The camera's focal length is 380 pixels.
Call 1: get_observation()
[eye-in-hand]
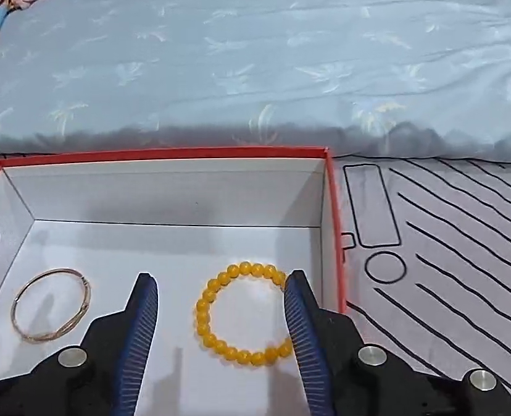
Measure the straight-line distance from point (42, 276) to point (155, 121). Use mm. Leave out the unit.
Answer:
145
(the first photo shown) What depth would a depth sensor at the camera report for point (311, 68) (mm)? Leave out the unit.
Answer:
323
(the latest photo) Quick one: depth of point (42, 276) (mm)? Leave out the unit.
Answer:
235
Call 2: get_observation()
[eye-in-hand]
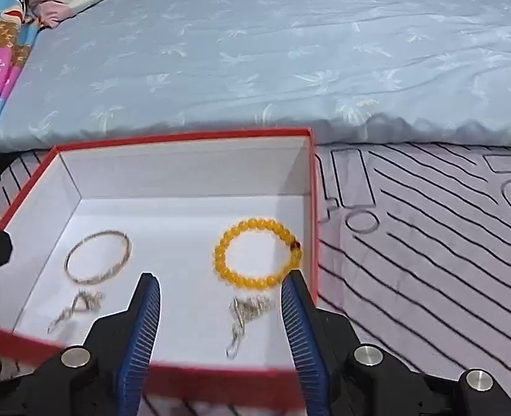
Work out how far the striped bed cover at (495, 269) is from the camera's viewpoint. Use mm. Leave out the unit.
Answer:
242
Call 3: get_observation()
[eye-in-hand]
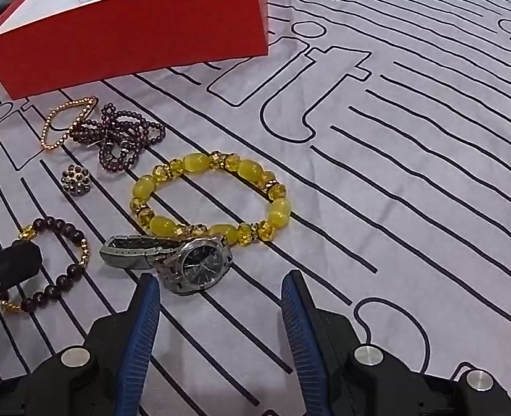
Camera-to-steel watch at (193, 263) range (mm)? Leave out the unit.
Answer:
161
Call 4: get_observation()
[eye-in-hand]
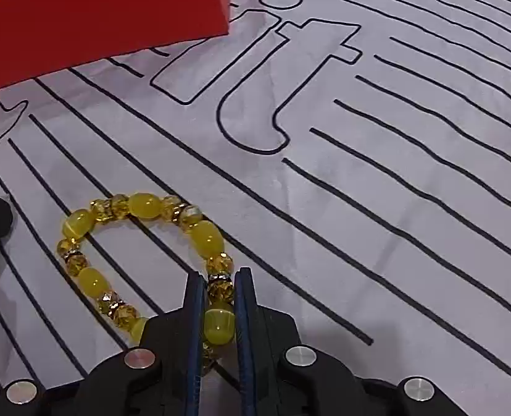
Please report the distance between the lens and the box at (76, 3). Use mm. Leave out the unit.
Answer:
162
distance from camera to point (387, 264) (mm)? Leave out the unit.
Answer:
125
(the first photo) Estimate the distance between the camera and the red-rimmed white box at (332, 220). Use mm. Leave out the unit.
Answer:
175
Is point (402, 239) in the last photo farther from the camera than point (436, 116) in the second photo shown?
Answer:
no
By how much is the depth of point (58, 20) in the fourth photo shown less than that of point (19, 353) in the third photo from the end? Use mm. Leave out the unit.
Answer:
31
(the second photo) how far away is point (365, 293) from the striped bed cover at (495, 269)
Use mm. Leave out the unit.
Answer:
104
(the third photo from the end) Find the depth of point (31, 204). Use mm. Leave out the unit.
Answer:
279
